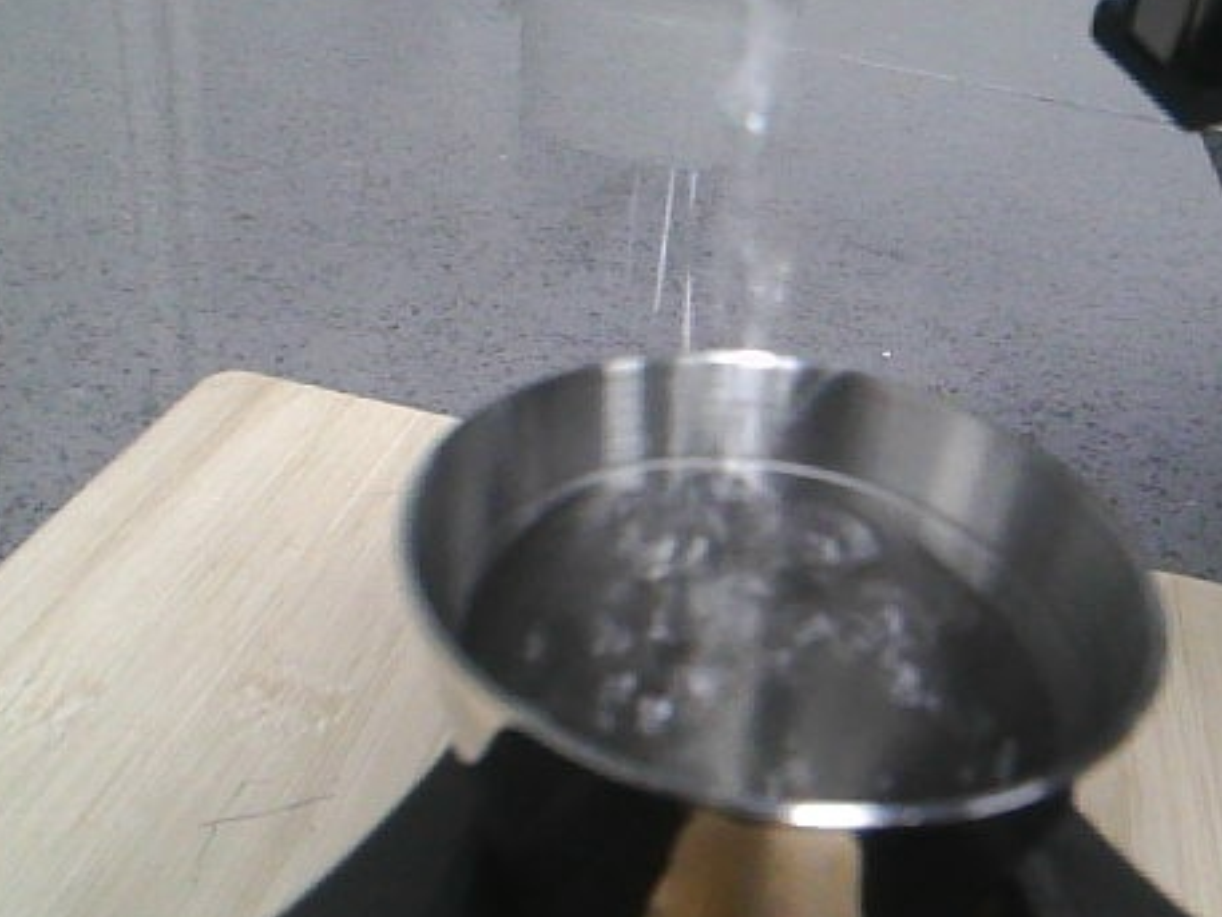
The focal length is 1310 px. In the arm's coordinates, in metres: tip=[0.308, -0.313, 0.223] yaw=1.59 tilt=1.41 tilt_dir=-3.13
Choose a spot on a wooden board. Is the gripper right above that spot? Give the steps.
Wooden board: at (183, 701)
Spot straight below the gripper: (729, 775)
Error right in the picture ≈ -0.088 m
Error up in the picture ≈ 0.094 m
Picture right, in the arm's axes = (cos(yaw), sin(yaw)) = (cos(1.59), sin(1.59)) = (-0.019, 1.000)
Picture up, in the arm's axes = (-sin(yaw), cos(yaw)) = (-1.000, -0.019)
Move = error right × picture right + error up × picture up = -0.088 × (-0.019, 1.000) + 0.094 × (-1.000, -0.019) = (-0.092, -0.090) m
Goal = tip + move = (0.308, -0.313) + (-0.092, -0.090) = (0.216, -0.403) m
Distance to move = √((-0.092)² + (-0.090)²) = 0.129 m
Lined up (within 0.02 m)? 0.129 ≥ 0.02, so no
